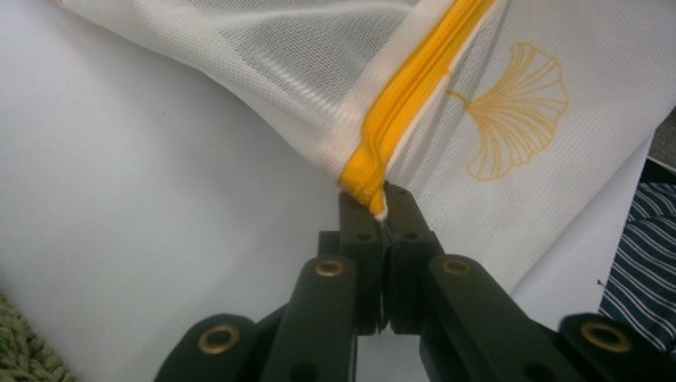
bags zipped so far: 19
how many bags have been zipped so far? 19 bags have been zipped so far.
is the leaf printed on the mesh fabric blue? no, it's yellow-orange
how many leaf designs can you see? just one
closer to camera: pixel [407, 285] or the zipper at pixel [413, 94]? The closer one is pixel [407, 285].
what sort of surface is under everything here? it's a plain, smooth white surface.
